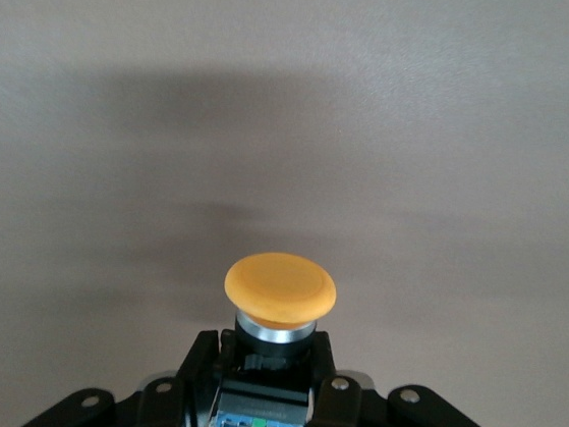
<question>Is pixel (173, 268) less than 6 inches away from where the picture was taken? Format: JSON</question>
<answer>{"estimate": false}</answer>
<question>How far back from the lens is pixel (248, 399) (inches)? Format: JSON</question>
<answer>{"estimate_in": 5.4}</answer>
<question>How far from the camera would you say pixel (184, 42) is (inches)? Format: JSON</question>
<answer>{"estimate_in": 7.9}</answer>
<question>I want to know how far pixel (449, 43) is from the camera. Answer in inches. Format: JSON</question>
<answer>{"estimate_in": 7.7}</answer>
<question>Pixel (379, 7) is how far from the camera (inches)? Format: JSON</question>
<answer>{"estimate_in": 7.6}</answer>
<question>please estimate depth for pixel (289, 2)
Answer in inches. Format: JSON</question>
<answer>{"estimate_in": 7.6}</answer>
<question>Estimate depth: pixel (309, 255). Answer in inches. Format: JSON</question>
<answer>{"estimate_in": 9.2}</answer>
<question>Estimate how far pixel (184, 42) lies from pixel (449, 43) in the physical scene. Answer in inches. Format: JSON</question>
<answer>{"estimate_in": 5.3}</answer>
